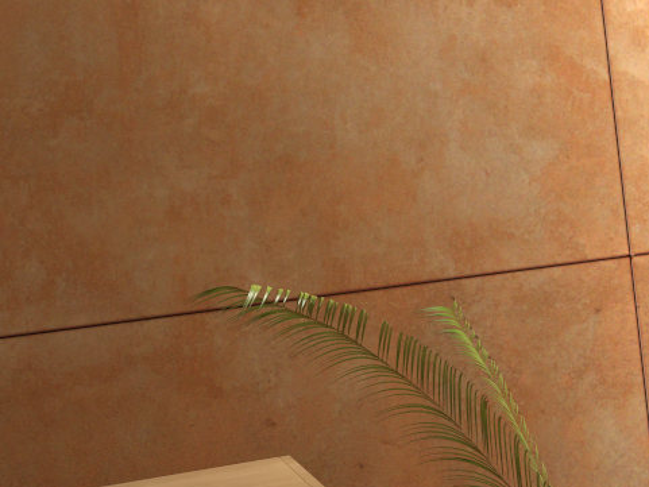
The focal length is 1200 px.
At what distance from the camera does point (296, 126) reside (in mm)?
2267

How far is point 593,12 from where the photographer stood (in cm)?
241

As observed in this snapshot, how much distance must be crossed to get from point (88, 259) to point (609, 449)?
110 centimetres

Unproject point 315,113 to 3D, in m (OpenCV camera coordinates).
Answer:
(-0.02, -0.25, 2.28)

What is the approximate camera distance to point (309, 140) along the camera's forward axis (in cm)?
227

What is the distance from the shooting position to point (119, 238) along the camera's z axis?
2.20 meters

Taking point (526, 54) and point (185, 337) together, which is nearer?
point (185, 337)

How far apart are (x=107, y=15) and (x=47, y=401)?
2.29 feet

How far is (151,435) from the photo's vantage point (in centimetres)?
222

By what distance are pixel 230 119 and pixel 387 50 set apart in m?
0.34

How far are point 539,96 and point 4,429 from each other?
119cm

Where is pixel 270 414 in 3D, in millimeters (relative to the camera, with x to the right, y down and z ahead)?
(-99, 316, 2267)

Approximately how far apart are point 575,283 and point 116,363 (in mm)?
913

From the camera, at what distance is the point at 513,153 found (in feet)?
7.79

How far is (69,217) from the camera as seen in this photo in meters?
2.18

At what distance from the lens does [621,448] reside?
2.44 meters

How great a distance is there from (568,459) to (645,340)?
11.4 inches

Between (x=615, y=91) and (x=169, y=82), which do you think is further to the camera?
(x=615, y=91)

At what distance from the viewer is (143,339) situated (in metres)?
2.21

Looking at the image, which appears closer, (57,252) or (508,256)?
(57,252)

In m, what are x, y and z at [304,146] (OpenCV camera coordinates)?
(-0.04, -0.18, 2.27)
